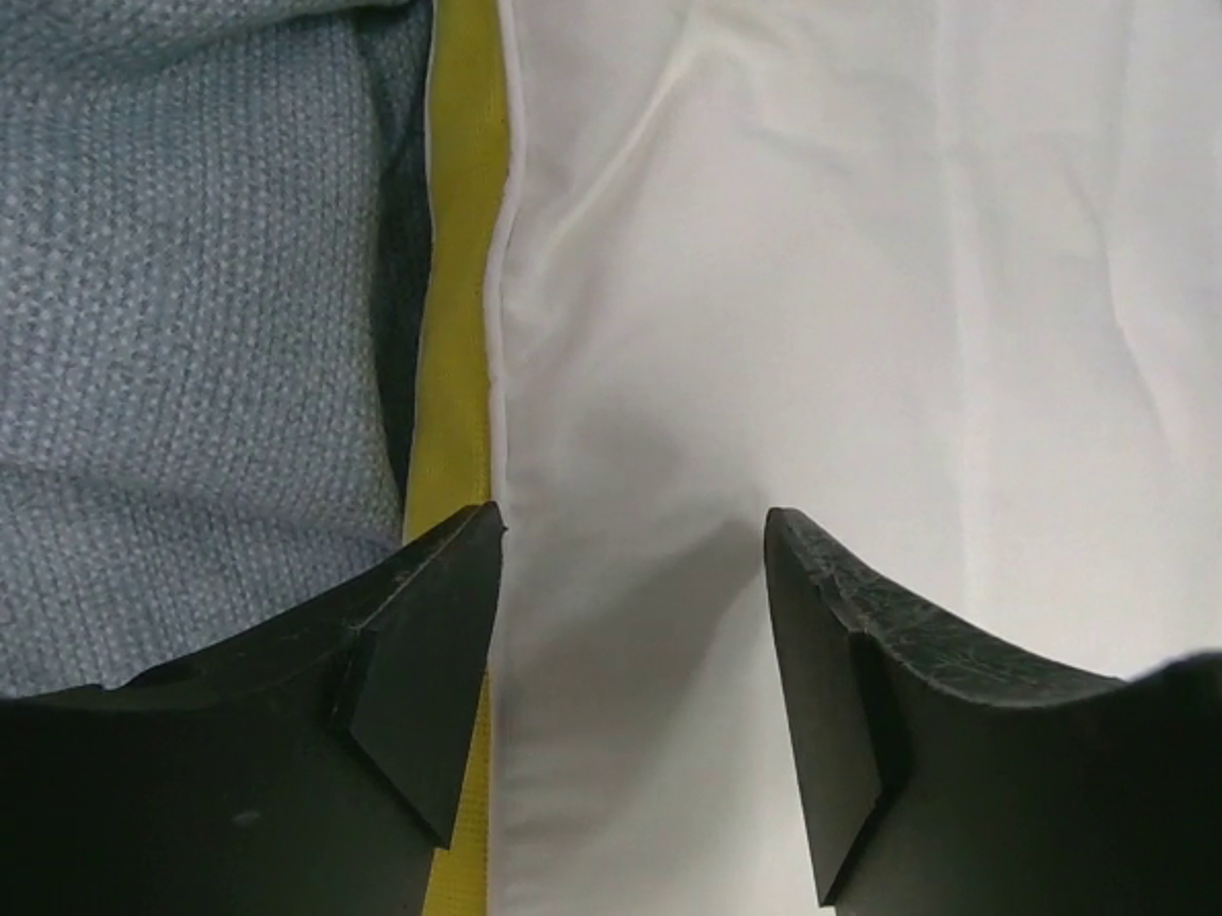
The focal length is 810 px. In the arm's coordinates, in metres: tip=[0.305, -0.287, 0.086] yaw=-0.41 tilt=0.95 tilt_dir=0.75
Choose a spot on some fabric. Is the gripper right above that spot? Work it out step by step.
Fabric: pixel (212, 89)
Going straight down, the gripper lands at: (603, 514)
Error right in the image ≈ -0.068 m
Error up in the image ≈ 0.075 m
Image right, in the arm's axes = (cos(yaw), sin(yaw)) = (cos(-0.41), sin(-0.41)) = (0.917, -0.399)
Image up, in the arm's axes = (-sin(yaw), cos(yaw)) = (0.399, 0.917)
Move = error right × image right + error up × image up = -0.068 × (0.917, -0.399) + 0.075 × (0.399, 0.917) = (-0.032, 0.096) m
New position = tip + move = (0.305, -0.287) + (-0.032, 0.096) = (0.273, -0.191) m
Distance to move = √((-0.032)² + 0.096²) = 0.101 m
Lined up (within 0.02 m)? 0.101 ≥ 0.02, so no
